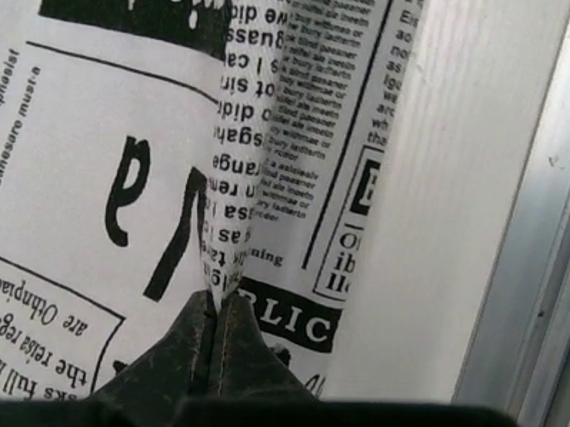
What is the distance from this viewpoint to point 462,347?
224mm

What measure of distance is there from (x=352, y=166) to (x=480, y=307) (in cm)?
7.6

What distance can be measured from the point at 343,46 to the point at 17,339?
0.163 meters

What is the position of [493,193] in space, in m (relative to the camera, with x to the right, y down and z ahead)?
(0.077, -0.007, 0.215)

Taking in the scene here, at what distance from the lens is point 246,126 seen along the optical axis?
0.141m

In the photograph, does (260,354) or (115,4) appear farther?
(115,4)

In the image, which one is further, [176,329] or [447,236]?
[447,236]

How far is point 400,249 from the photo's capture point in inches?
8.56

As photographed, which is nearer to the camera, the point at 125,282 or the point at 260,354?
the point at 260,354

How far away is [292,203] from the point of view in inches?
8.30

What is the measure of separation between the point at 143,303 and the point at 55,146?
6.6 cm

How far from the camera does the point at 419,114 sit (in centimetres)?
21.0

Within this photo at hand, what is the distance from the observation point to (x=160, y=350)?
9.9cm

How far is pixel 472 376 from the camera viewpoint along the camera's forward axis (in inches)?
9.00

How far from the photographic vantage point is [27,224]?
20.4 centimetres

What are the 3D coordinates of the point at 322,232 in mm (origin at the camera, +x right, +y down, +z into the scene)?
(14, 7, 214)

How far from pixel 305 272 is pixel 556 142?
4.14 inches

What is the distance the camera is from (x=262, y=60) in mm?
141

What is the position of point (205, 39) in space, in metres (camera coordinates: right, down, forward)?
(-0.027, -0.057, 0.188)

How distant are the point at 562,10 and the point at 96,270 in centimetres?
19.0
